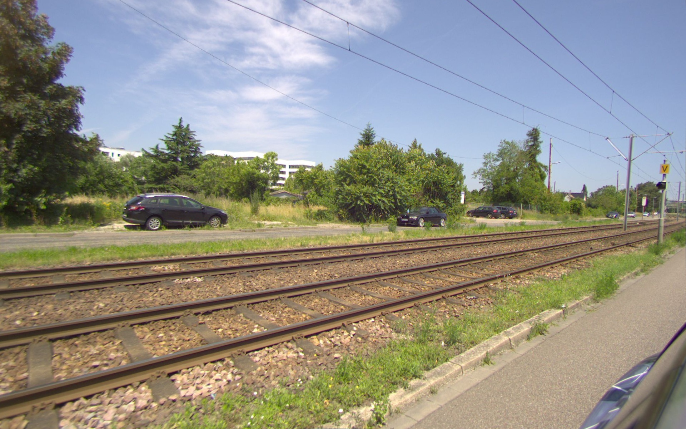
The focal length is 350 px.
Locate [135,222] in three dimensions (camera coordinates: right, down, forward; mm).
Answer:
(-8407, 478, 14679)

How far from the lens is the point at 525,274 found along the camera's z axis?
7772 mm

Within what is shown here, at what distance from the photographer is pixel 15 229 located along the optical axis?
12.2m

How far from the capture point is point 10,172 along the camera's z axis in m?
12.4

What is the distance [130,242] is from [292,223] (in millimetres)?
10087

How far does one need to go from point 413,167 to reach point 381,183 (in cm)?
564

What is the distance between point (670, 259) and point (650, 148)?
21.5 metres

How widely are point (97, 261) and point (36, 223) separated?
8408 mm

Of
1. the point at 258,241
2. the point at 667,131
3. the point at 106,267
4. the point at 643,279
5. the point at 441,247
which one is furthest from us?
the point at 667,131

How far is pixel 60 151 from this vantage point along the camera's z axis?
14.4 metres

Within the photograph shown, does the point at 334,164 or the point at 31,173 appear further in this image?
the point at 334,164

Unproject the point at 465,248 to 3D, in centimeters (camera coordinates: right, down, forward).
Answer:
(432, 125, 1205)

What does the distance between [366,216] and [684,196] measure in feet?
253

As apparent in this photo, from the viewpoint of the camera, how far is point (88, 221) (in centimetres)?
1443

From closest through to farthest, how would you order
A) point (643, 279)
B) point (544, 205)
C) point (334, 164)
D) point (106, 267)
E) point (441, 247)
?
point (106, 267) → point (643, 279) → point (441, 247) → point (334, 164) → point (544, 205)

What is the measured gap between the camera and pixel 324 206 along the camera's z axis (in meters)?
25.4

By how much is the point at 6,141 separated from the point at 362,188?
16598 mm

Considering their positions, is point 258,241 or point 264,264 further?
point 258,241

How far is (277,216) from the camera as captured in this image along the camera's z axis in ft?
72.4

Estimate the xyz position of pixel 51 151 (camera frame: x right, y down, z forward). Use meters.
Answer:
(-11.10, -2.18, 13.71)

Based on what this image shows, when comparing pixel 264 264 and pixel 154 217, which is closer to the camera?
pixel 264 264

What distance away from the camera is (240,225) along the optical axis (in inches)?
711

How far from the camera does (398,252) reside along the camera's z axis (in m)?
10.5
